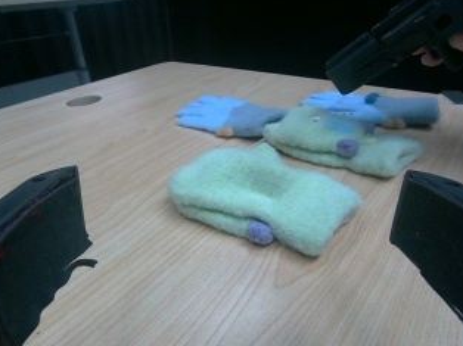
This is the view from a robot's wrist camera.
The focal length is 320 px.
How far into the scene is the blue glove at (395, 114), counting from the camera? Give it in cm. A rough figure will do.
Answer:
About 32 centimetres.
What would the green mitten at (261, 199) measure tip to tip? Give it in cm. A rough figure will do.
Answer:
About 10 centimetres.
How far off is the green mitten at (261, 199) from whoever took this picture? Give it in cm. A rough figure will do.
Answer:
About 19 centimetres.
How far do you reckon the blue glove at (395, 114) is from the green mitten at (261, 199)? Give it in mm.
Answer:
About 212 millimetres.
